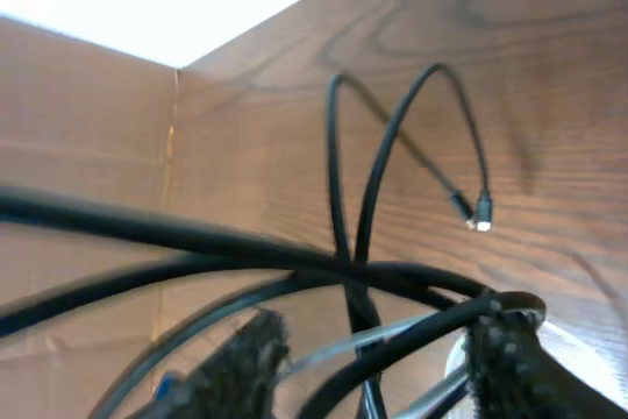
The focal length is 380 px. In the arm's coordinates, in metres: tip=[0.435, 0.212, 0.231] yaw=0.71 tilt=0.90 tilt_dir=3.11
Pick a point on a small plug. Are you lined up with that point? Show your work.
Small plug: at (483, 215)
Where the gripper would land, going straight down: (596, 289)
Error right in the image ≈ -0.083 m
Error up in the image ≈ 0.058 m
Image right, in the arm's axes = (cos(yaw), sin(yaw)) = (cos(0.71), sin(0.71)) = (0.758, 0.652)
Image up, in the arm's axes = (-sin(yaw), cos(yaw)) = (-0.652, 0.758)
Move = error right * image right + error up * image up = -0.083 * (0.758, 0.652) + 0.058 * (-0.652, 0.758) = (-0.101, -0.010) m
Goal = tip + move = (0.435, 0.212) + (-0.101, -0.010) = (0.334, 0.202) m
Length of the move = sqrt((-0.101)^2 + (-0.010)^2) = 0.101 m
Lined up (within 0.02 m)? 0.101 >= 0.02, so no
